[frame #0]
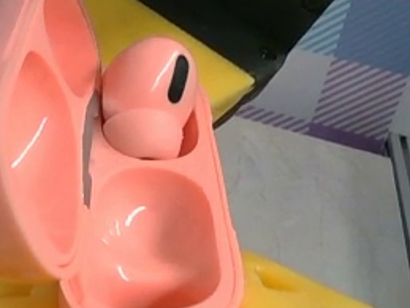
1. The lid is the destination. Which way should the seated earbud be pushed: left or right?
left
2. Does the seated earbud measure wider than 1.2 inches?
No
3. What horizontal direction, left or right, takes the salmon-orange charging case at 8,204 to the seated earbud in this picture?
right
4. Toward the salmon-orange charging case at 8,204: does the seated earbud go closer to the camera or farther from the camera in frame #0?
closer
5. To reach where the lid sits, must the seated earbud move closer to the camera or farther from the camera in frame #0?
closer
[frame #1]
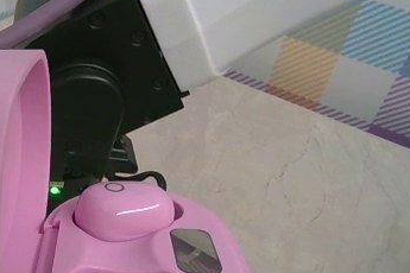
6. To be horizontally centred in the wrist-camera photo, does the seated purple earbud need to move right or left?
right
